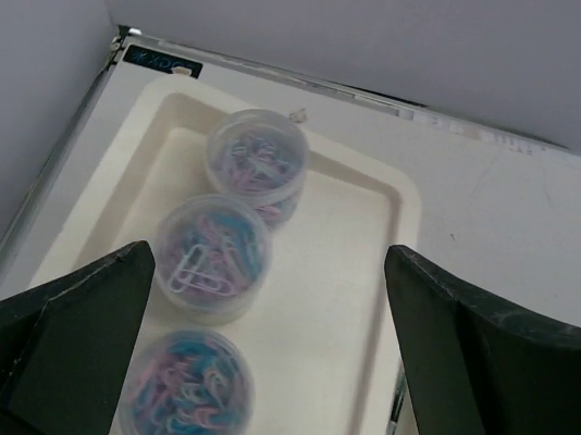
Between the surface at 160,25 and the surface at 44,296, the object deeper in the scene is the surface at 160,25.
In terms of distance to the camera, between the surface at 37,430 and the surface at 181,177 the larger belongs to the surface at 181,177.
Looking at the surface at 65,92 and the surface at 13,149, what sits nearer the lens is the surface at 13,149.
Along the camera's viewing axis, the surface at 393,425 is 18.5 inches out.
Measured in 3D, the distance from the surface at 65,92 to the surface at 44,296 is 21.9 inches.
